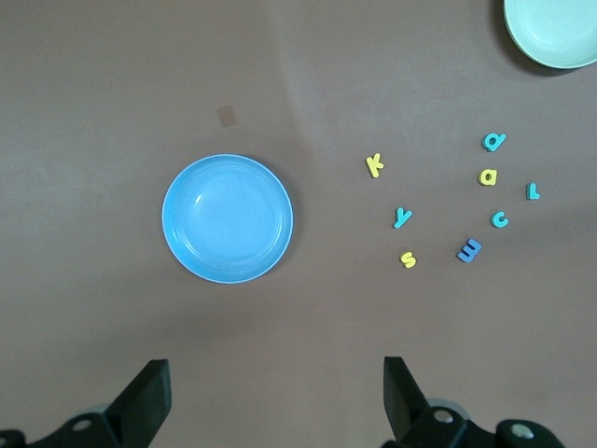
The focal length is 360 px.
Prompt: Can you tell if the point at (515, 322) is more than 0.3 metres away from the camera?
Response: Yes

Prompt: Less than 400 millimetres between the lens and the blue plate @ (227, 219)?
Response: No

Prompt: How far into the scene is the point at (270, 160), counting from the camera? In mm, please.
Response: Approx. 560 millimetres

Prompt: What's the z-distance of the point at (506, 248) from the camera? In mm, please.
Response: Approx. 592 millimetres

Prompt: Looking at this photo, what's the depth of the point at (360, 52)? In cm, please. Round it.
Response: Approx. 54 centimetres

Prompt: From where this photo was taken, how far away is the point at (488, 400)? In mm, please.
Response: Approx. 631 millimetres

